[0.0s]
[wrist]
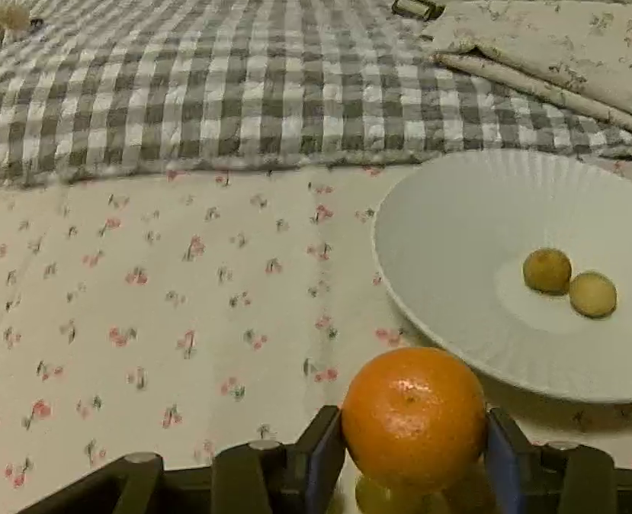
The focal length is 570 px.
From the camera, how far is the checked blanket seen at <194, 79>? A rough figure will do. 440 mm from the camera.
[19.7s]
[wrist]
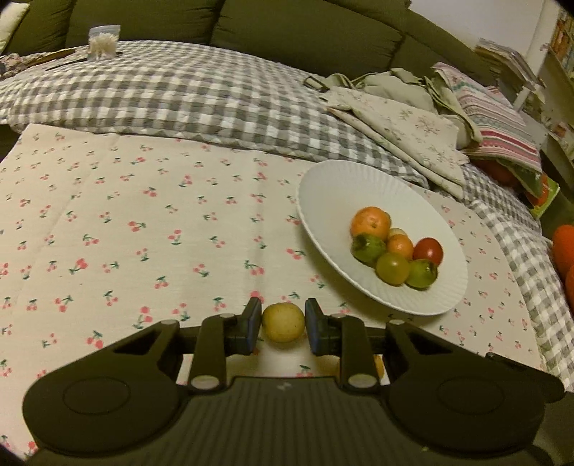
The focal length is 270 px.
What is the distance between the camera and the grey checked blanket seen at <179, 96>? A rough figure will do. Depth: 314 mm.
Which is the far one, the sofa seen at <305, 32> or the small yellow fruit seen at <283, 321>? The sofa is further.
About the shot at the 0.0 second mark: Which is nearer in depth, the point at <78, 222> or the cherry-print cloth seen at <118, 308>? The cherry-print cloth seen at <118, 308> is closer to the camera.
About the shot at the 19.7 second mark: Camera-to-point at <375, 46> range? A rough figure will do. It's 653 mm away.
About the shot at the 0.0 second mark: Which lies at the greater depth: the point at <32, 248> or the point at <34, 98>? The point at <34, 98> sits farther back.
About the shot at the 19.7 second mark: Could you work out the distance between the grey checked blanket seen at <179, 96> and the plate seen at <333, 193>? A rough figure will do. Roughly 251 mm.
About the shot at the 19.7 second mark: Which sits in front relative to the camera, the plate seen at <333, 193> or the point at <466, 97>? Looks like the plate seen at <333, 193>.
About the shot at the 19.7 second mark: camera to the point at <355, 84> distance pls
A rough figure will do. The camera is 675 mm from the point at <355, 84>.
